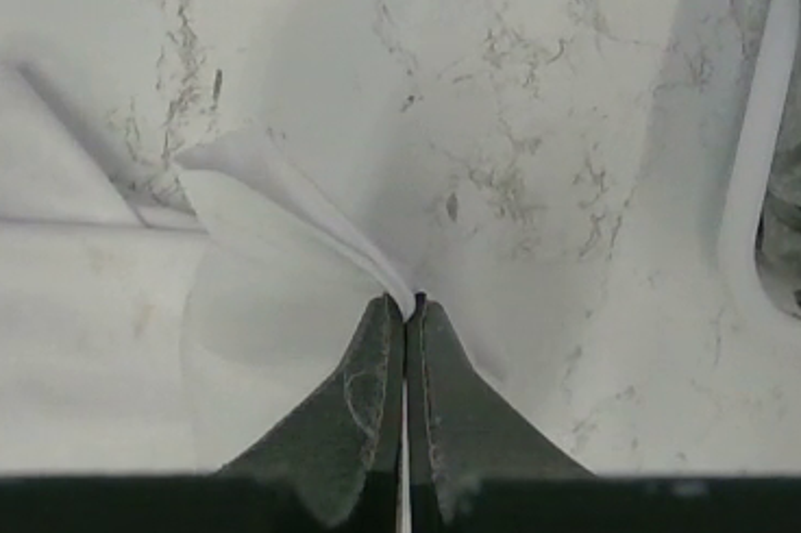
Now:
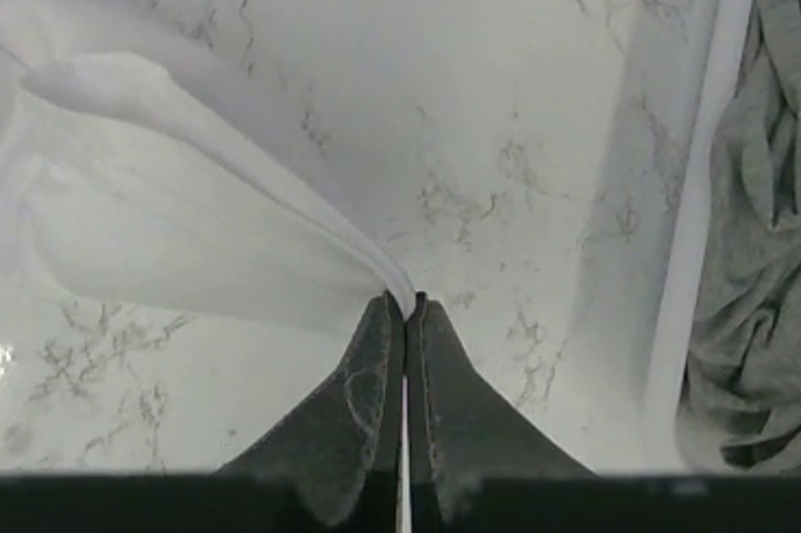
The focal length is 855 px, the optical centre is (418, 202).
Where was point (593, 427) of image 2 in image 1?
[659, 277]
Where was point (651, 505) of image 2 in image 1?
on the gripper
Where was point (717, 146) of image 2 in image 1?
out of view
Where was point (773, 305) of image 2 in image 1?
out of view
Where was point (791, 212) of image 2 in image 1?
out of view
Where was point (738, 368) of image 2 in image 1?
out of view
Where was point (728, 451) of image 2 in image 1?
out of view
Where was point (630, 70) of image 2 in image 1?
out of view
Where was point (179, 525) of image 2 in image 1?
on the gripper
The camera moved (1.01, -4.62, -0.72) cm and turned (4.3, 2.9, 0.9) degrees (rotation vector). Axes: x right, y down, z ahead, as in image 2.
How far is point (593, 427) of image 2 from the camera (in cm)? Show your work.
Match in image 1: (659, 277)
Lens distortion: small
With the camera's turn undone = (659, 277) rotated by (-4.3, -2.9, -0.9) degrees = (617, 337)
Parallax in y = 337 - 427 = -90 px
Pixels from centre = 337 - 202 = 135 px
Depth = (focal length × move down - pixels from centre × move ahead) / parallax = (855 × (-4.62) - 135 × (-0.72)) / (-90) = (-3950.1 - (-97.2)) / (-90) = -3852.9 / (-90) = 42.8 cm
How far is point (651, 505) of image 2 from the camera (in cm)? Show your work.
Match in image 1: it moves with the camera, so can't triangulate
Estimated depth ≈ 3.3 cm
